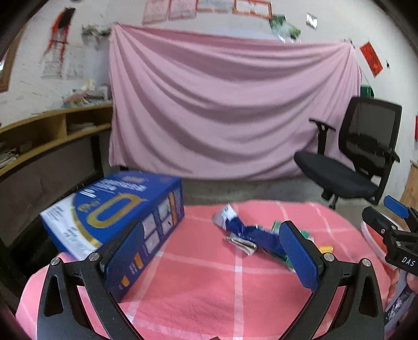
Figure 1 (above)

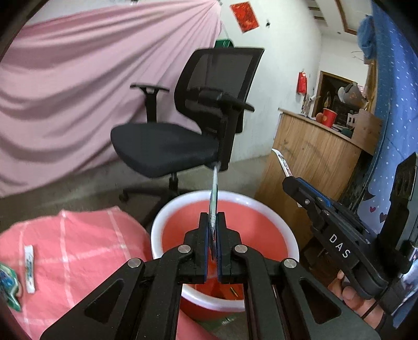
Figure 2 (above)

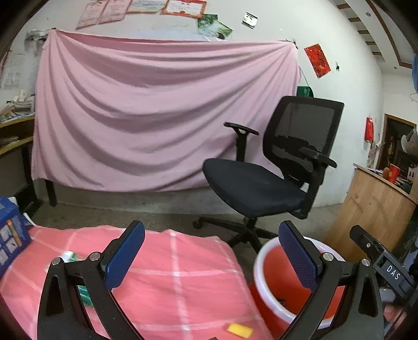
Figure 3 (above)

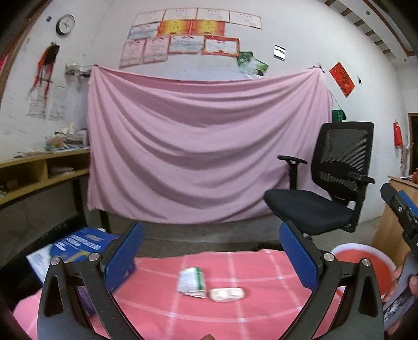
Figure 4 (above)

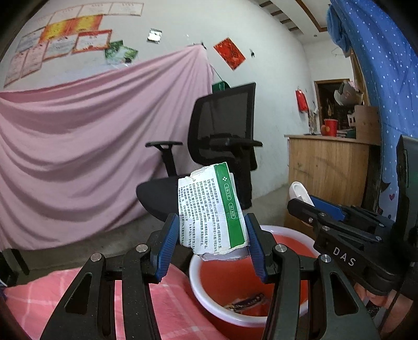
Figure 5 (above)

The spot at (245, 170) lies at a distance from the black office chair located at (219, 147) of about 15.1 cm.
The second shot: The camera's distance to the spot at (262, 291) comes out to 4.9 cm.
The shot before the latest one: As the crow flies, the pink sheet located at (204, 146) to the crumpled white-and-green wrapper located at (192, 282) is 81.1 cm.
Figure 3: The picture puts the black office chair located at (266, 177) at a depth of 72.0 cm.
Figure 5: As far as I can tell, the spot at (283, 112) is 188.5 cm from the camera.
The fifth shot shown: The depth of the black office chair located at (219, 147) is 43.9 cm.
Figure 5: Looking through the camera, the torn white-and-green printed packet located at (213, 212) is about 10.9 cm away.
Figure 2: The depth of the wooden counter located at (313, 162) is 55.7 cm.
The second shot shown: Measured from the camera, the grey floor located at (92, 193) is 87.3 cm away.
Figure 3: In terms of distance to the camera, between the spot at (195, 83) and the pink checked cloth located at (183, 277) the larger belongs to the spot at (195, 83).
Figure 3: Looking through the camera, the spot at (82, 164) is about 74.2 cm away.
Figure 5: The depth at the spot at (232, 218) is 10.5 cm.
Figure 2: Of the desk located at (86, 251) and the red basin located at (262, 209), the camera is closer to the desk.
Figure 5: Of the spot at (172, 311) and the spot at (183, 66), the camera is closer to the spot at (172, 311).
